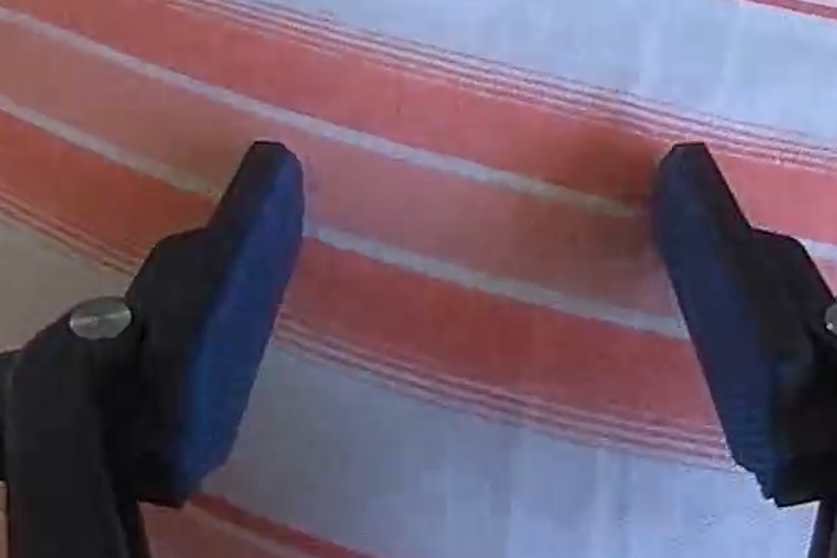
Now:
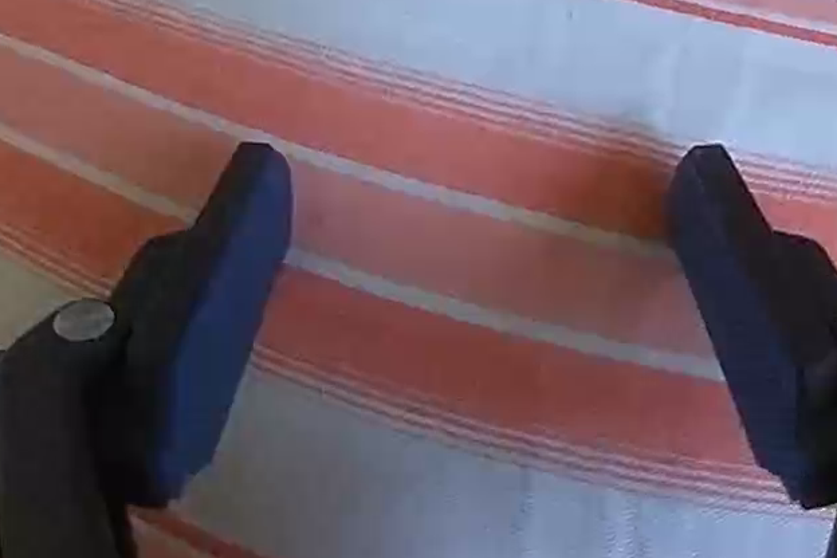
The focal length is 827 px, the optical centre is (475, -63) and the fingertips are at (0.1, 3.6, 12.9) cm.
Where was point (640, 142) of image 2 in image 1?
[627, 111]
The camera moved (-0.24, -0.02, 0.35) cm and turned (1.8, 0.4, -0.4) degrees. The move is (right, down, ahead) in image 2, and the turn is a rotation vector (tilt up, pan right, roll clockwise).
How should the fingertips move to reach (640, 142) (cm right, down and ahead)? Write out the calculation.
Match in image 1: (627, 111)
Lens distortion: too large to triangulate
Estimated depth ≈ 12.0 cm
Right of the camera ≈ 2.5 cm
Down from the camera ≈ 3.1 cm
From the fingertips = (right, down, depth) - fingertips = (2.5, 3.1, 12.0) - (0.1, 3.6, 12.9) = (2.4, -0.5, -0.9) cm
Would closing now pinch that exact spot? maybe
